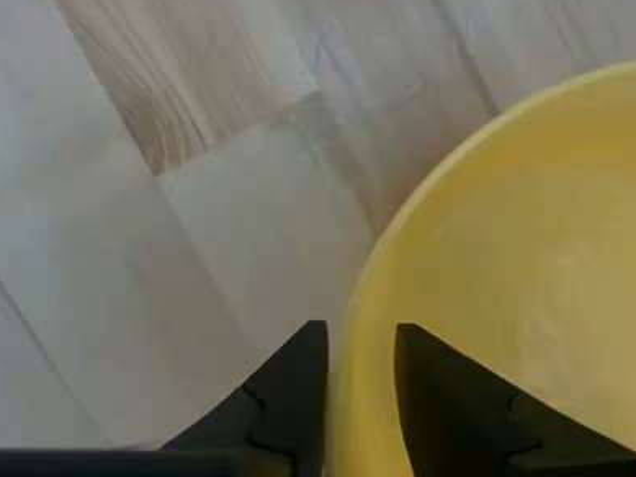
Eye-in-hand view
Tell me the distance from the viewpoint to the yellow mini bowl @ (571, 265). In centimeters, please. The depth is 13 centimetres.
What distance separates the surface at (566, 399) from the camera in centimeters? I'd say 14 centimetres.
What is the direct line distance between the surface at (62, 324) and the surface at (110, 401) in centimeters? Just about 2 centimetres.
What's the range from the camera to the surface at (110, 401) in centimeters? 13 centimetres.
